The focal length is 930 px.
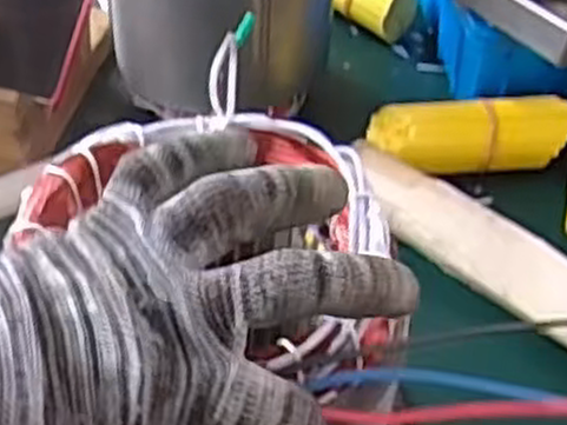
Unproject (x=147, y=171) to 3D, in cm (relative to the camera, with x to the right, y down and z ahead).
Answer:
(-4.3, -1.3, 29.1)

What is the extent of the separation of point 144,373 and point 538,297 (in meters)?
0.309

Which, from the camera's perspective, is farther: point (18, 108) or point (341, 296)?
point (18, 108)

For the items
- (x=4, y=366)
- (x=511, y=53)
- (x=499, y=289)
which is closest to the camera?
(x=4, y=366)

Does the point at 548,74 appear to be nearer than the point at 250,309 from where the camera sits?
No

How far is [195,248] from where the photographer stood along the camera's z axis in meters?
0.276

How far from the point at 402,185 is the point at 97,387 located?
1.117ft

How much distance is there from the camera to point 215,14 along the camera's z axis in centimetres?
57.9

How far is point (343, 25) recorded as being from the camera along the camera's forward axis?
2.477ft

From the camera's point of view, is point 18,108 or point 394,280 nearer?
point 394,280

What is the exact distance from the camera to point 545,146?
0.621m

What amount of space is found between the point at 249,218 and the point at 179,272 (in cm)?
2.7

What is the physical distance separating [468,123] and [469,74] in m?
0.063

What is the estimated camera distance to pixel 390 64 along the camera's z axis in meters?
0.737

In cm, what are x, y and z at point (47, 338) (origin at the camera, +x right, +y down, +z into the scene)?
(-6.7, 3.6, 26.0)

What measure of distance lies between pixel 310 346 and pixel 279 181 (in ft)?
0.182

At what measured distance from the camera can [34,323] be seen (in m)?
0.259

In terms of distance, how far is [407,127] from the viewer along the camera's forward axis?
0.619m

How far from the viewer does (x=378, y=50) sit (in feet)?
2.445

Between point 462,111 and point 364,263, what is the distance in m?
0.363

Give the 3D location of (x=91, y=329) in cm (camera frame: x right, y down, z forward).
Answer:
(-5.6, 3.4, 26.7)

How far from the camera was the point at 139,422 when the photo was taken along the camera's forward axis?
26.1 centimetres

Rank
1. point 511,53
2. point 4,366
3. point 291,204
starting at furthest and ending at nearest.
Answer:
point 511,53 → point 291,204 → point 4,366
